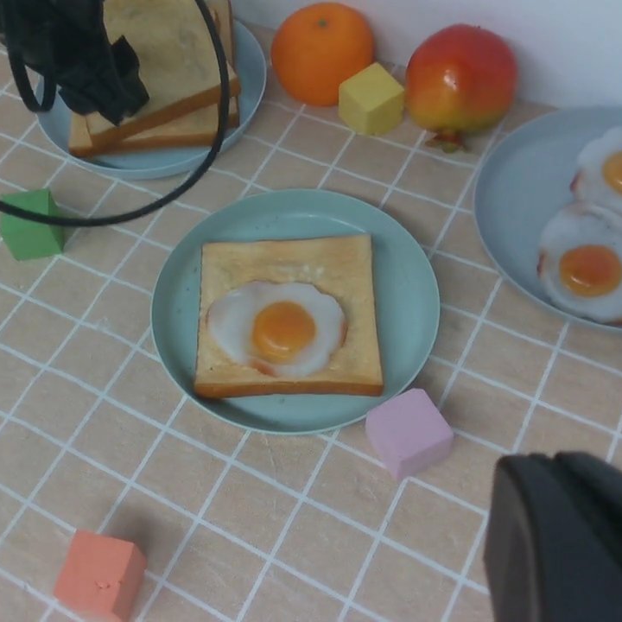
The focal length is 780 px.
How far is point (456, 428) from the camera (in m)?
0.47
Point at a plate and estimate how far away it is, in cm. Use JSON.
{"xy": [288, 214], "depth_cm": 56.3}
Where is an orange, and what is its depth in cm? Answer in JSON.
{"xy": [323, 44], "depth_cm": 58.2}
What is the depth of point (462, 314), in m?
0.51
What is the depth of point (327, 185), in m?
0.58
